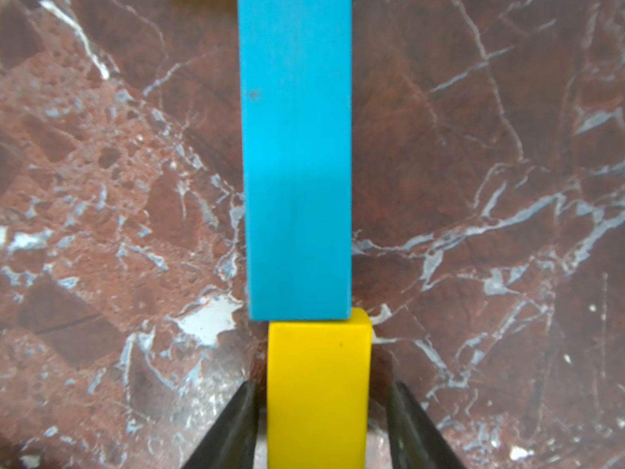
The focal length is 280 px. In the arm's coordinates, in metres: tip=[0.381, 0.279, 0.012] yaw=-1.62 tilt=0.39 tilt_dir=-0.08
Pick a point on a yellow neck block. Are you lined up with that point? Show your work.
Yellow neck block: at (318, 352)
Going straight down, the gripper lands at: (323, 392)
Error right in the picture ≈ -0.002 m
Error up in the picture ≈ 0.019 m
Picture right, in the arm's axes = (cos(yaw), sin(yaw)) = (cos(-1.62), sin(-1.62)) = (-0.049, -0.999)
Picture up, in the arm's axes = (-sin(yaw), cos(yaw)) = (0.999, -0.049)
Move = error right · picture right + error up · picture up = -0.002 · (-0.049, -0.999) + 0.019 · (0.999, -0.049) = (0.019, 0.001) m
New position = tip + move = (0.381, 0.279) + (0.019, 0.001) = (0.400, 0.280) m
Distance to move = √(0.019² + 0.001²) = 0.019 m
Lined up (within 0.02 m)? 0.019 < 0.02, so yes
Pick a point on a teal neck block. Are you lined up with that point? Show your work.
Teal neck block: at (296, 152)
Going straight down, the gripper lands at: (323, 392)
Error right in the picture ≈ -0.009 m
Error up in the picture ≈ 0.072 m
Picture right, in the arm's axes = (cos(yaw), sin(yaw)) = (cos(-1.62), sin(-1.62)) = (-0.049, -0.999)
Picture up, in the arm's axes = (-sin(yaw), cos(yaw)) = (0.999, -0.049)
Move = error right · picture right + error up · picture up = -0.009 · (-0.049, -0.999) + 0.072 · (0.999, -0.049) = (0.072, 0.005) m
New position = tip + move = (0.381, 0.279) + (0.072, 0.005) = (0.453, 0.284) m
Distance to move = √(0.072² + 0.005²) = 0.072 m
Lined up (within 0.02 m)? 0.072 ≥ 0.02, so no
